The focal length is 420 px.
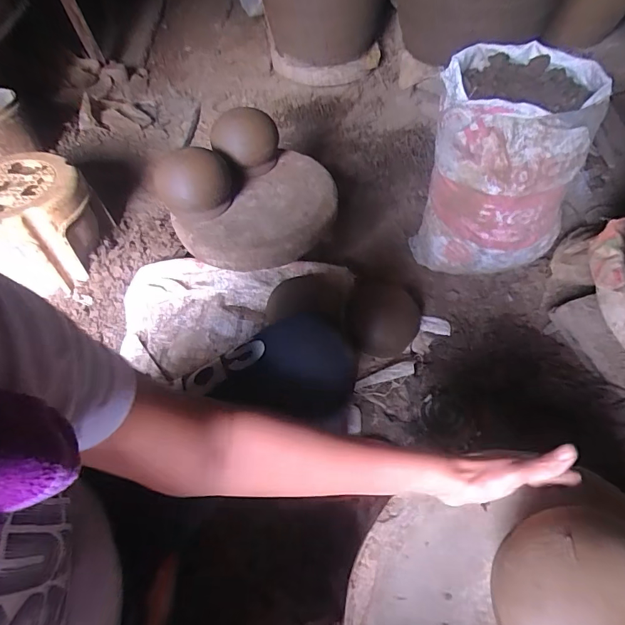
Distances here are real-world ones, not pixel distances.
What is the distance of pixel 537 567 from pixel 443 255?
729 mm

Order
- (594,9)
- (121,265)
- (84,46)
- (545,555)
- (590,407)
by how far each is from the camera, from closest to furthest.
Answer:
(545,555), (590,407), (121,265), (594,9), (84,46)

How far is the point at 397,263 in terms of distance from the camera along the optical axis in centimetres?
104.3

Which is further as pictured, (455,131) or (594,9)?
(594,9)

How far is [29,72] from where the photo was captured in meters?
1.261

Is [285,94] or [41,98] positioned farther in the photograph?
[285,94]

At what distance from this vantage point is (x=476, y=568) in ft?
1.370

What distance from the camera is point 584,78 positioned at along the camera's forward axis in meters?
0.800

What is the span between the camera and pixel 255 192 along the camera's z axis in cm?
89.7

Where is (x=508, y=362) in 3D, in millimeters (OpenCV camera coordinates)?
(382, 98, 823)

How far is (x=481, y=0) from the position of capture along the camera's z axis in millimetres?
821

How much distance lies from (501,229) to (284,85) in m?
0.986

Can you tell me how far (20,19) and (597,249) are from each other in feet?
5.283

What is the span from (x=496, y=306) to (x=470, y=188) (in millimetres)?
275

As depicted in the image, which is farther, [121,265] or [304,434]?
[121,265]

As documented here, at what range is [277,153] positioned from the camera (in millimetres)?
948

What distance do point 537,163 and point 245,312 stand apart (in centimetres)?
63.8

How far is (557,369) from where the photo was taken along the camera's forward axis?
0.778 meters

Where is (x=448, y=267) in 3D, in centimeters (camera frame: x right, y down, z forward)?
(32.4, -10.7, 100.9)

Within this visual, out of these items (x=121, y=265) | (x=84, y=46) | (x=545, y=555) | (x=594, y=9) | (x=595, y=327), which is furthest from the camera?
(x=84, y=46)

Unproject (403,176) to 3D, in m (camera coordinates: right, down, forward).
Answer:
(0.270, -0.402, 1.250)

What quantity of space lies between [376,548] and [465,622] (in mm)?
99

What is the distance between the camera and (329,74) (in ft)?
4.400
